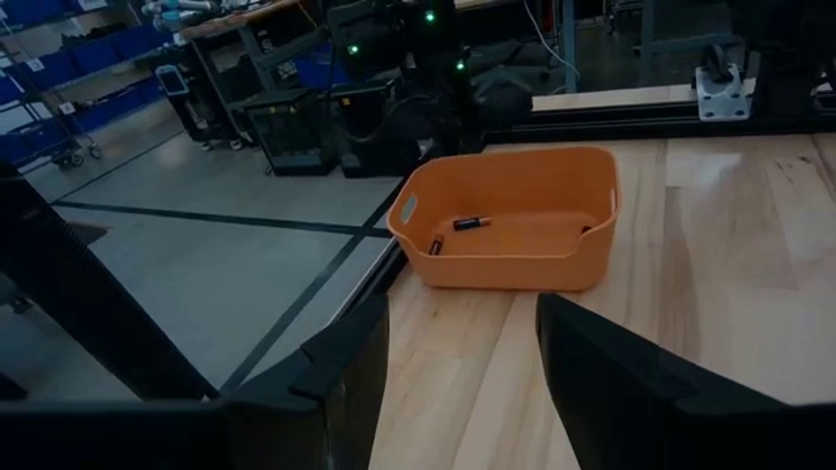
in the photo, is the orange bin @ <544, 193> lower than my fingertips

No.

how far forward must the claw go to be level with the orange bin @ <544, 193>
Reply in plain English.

Looking down the gripper's axis, the fingertips are behind the orange bin @ <544, 193> by 321 mm.

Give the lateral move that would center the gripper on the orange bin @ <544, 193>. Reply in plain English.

The left/right displacement of the orange bin @ <544, 193> relative to the tool tip is 113 mm to the right.

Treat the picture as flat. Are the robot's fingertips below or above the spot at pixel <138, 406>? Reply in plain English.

The robot's fingertips appear above the spot at pixel <138, 406> in the picture.

